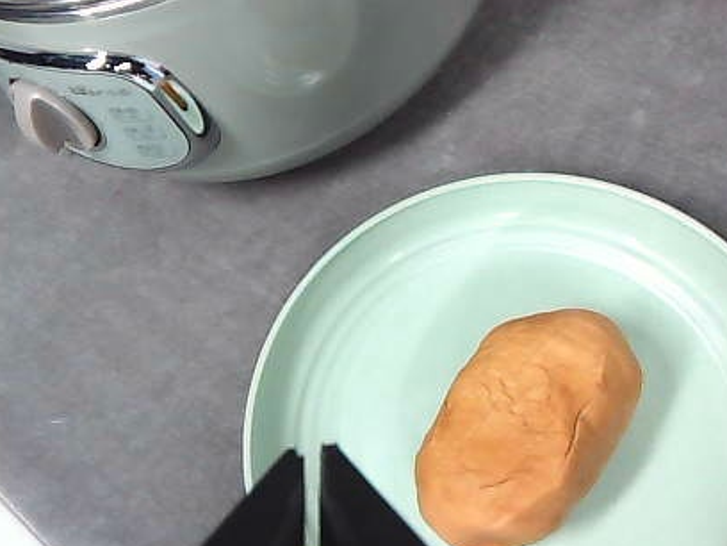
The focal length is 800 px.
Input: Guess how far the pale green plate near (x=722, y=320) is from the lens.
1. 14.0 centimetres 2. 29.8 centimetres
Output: 2. 29.8 centimetres
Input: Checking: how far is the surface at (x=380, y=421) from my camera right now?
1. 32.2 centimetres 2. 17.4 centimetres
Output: 1. 32.2 centimetres
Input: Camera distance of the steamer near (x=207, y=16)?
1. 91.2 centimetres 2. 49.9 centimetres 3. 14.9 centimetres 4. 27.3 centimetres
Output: 4. 27.3 centimetres
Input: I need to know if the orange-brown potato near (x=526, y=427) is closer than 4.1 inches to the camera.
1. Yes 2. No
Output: 2. No
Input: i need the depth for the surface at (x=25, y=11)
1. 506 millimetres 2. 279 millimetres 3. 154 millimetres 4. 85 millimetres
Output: 2. 279 millimetres
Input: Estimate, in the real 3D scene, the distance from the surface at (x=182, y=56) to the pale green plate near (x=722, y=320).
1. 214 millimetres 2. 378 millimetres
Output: 1. 214 millimetres
